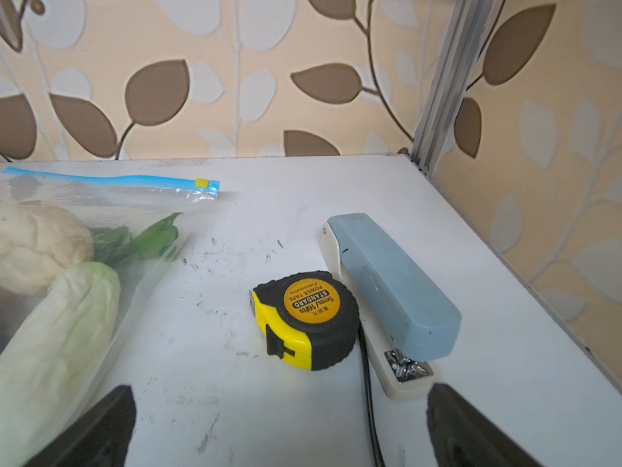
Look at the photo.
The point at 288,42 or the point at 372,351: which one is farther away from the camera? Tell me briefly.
My answer is the point at 288,42.
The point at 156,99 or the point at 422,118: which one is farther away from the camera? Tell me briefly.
My answer is the point at 422,118.
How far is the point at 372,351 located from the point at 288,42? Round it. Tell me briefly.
39 cm or so.
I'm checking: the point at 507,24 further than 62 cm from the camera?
nope
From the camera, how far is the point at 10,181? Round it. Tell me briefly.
Maybe 35 cm.
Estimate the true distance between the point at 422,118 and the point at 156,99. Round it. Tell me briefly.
Best guess: 42 cm.
